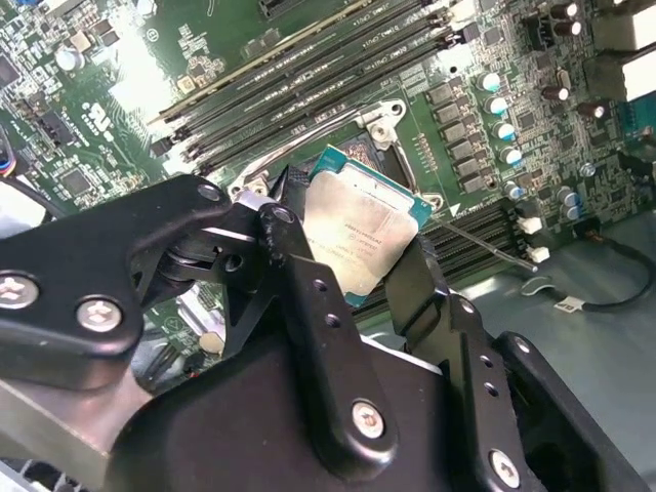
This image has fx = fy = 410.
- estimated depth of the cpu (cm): 14.2
